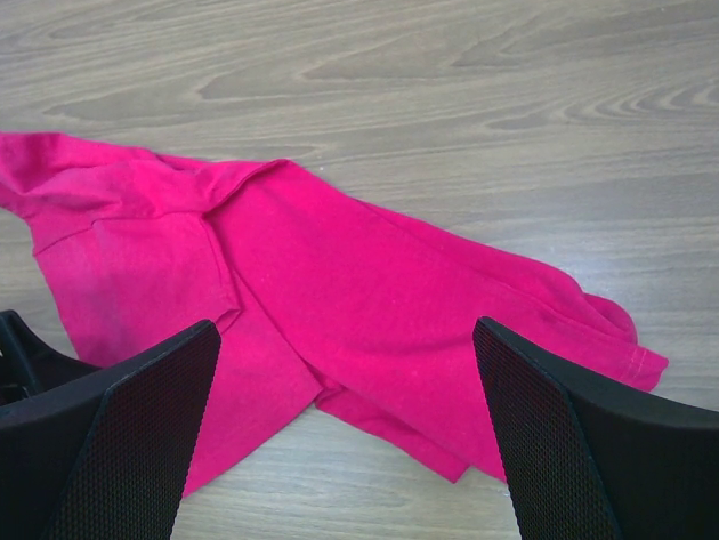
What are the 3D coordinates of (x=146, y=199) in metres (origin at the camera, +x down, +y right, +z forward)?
(-0.061, -0.184, 0.389)

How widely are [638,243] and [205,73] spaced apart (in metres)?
0.403

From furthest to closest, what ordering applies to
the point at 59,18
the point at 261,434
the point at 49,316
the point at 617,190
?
the point at 59,18, the point at 49,316, the point at 261,434, the point at 617,190

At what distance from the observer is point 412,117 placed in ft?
1.229

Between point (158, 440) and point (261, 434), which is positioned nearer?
point (158, 440)

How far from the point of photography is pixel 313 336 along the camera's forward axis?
353mm

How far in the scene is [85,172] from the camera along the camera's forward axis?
1.303 ft

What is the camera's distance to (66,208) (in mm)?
416

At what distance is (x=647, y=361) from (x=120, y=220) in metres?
0.419

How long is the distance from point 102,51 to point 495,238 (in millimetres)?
446

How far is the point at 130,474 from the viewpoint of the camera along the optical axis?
95mm

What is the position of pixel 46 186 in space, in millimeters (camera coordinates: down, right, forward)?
(-75, -282, 402)

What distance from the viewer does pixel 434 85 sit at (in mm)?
374

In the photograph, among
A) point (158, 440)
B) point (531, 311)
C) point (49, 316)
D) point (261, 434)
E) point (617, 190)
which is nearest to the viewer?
point (158, 440)

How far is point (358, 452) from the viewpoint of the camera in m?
0.342

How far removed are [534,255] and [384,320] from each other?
0.400 ft

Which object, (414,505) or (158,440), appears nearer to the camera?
(158,440)

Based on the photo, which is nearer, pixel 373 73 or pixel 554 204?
pixel 554 204

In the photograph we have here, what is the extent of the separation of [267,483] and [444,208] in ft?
0.848

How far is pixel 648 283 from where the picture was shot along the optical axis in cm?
31.3

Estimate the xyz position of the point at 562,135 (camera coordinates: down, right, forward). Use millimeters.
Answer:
(-103, 155, 343)

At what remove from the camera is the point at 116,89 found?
457 mm

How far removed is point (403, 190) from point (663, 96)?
20.3 cm
